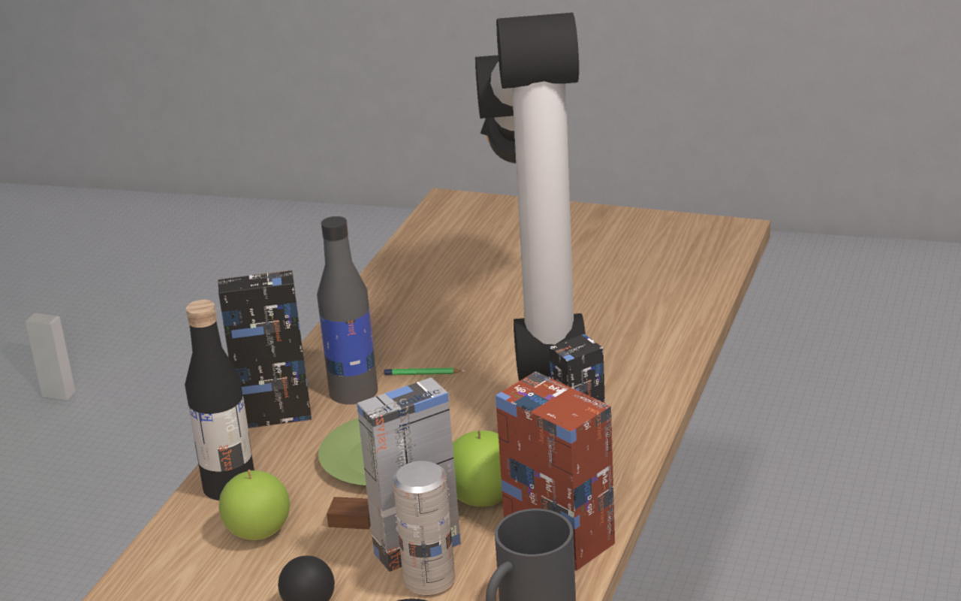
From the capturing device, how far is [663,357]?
207.9cm

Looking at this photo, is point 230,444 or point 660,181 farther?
point 660,181

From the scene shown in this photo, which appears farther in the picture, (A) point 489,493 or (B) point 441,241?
(B) point 441,241

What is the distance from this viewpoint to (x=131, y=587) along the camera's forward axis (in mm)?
1744

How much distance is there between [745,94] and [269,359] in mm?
2439

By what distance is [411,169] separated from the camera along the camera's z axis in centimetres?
449.9

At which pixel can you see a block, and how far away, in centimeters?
(349, 513), 180.4 centimeters

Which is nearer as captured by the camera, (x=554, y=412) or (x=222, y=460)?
(x=554, y=412)

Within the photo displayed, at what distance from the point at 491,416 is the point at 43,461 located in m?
1.869

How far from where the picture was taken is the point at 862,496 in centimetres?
329.4

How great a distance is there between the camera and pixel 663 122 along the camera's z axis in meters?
4.243

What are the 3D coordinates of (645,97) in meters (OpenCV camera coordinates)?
(0.414, -0.510, 4.222)

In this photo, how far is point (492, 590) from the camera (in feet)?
5.271

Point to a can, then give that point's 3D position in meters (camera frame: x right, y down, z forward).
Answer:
(424, 527), at (-0.055, 0.224, 1.656)

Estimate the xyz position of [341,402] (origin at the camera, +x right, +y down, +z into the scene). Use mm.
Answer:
(-168, 123, 2030)

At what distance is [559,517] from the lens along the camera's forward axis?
1664mm

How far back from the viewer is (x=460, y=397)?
2027 millimetres

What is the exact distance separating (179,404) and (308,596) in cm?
215.4

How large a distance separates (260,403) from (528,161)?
1.599ft
